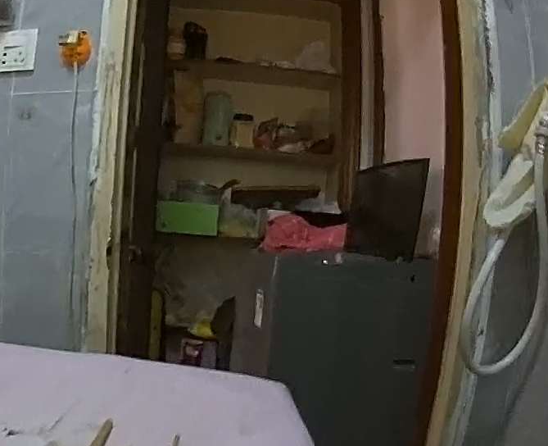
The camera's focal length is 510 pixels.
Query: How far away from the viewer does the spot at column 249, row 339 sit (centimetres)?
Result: 142.1 centimetres, roughly.
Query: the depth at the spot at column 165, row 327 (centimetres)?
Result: Approximately 204.5 centimetres.
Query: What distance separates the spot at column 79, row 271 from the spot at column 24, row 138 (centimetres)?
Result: They're about 26.6 centimetres apart.
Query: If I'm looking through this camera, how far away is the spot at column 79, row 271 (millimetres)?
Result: About 833 millimetres from the camera.
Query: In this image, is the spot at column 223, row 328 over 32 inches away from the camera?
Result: Yes.
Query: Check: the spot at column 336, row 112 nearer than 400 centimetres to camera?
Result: Yes.
